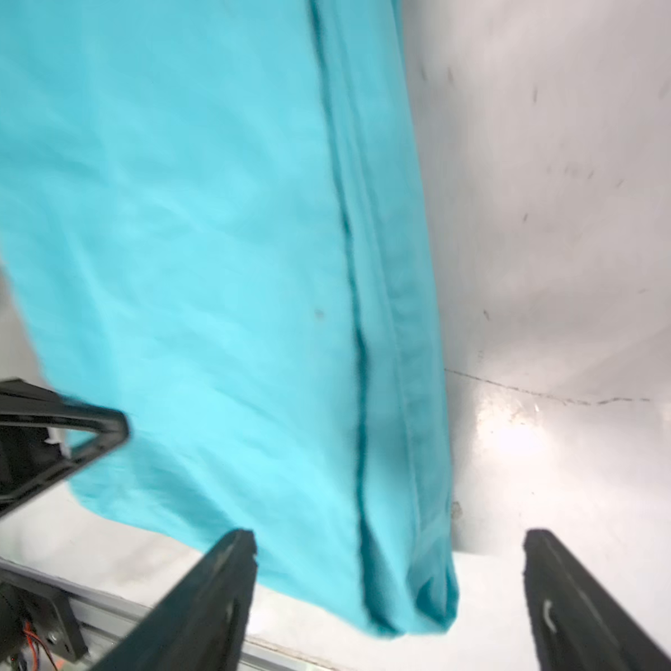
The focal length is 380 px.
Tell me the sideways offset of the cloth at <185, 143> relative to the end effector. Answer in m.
Left by 0.067m.
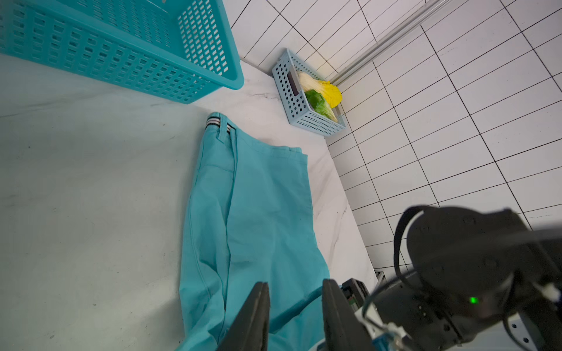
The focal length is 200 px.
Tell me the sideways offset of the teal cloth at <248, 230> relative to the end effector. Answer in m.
Left by 0.063m.
